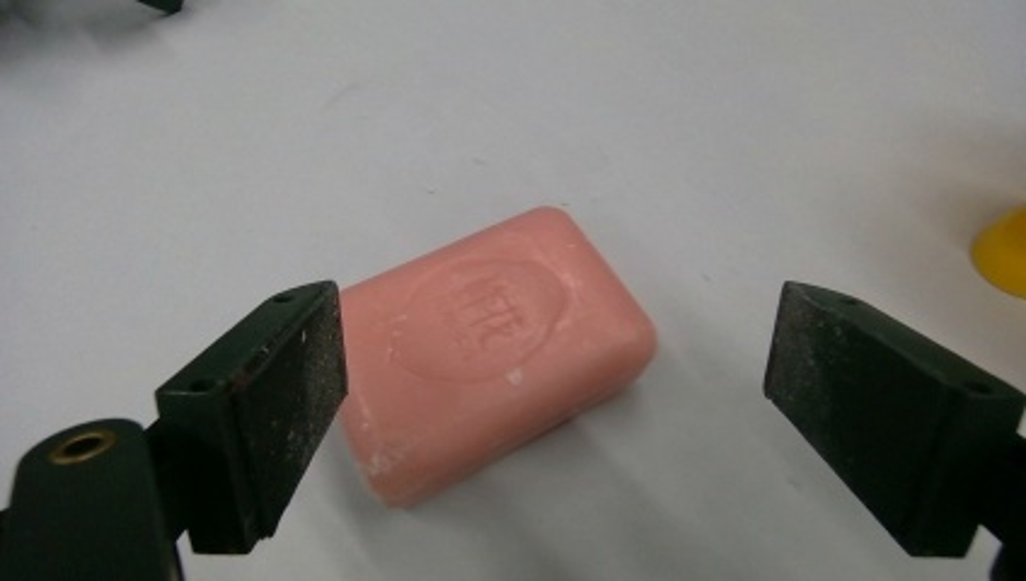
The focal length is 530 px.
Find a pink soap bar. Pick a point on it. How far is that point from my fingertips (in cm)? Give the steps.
Where the fingertips would meet: pixel (553, 330), depth ≈ 11.2 cm
Pink soap bar: pixel (490, 347), depth ≈ 12.5 cm
Ahead = object depth − fingertip depth = 12.5 − 11.2 = 1.3 cm
Right of the fingertips ≈ -1.4 cm
Down from the fingertips ≈ 0.5 cm
Distance = √(ahead² + right² + down²) = √(1.3² + (-1.4)² + 0.5²) = 2.0 cm
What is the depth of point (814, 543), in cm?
12.4
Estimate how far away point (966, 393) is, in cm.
6.2
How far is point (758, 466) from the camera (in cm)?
13.4
